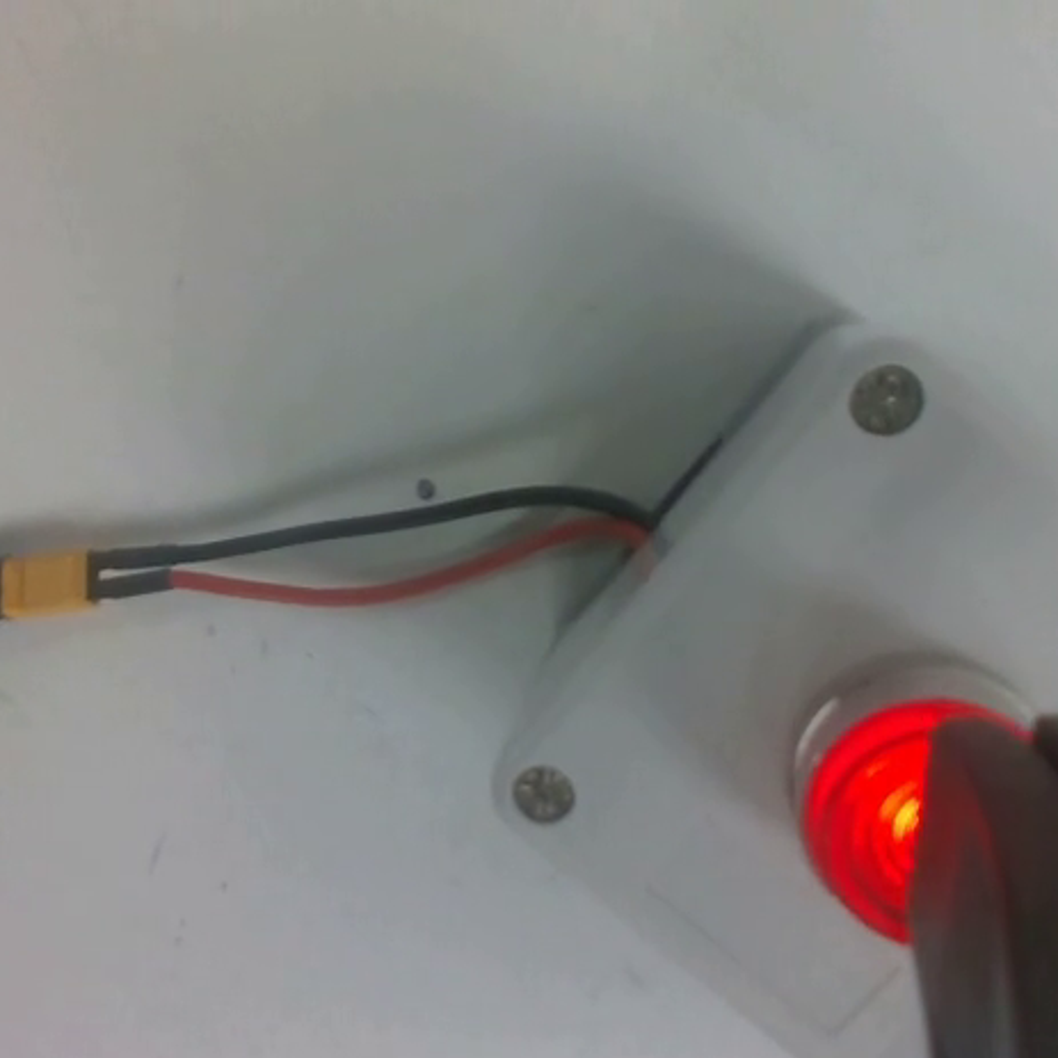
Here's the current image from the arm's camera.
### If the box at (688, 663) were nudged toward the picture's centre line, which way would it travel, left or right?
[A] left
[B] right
A

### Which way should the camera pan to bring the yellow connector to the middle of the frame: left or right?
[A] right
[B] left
B

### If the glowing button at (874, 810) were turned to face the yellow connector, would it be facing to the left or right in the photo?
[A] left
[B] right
A

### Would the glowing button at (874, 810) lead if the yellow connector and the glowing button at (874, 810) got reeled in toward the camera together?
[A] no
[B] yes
B

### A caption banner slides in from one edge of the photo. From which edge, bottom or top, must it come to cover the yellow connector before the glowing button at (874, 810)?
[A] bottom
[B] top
B

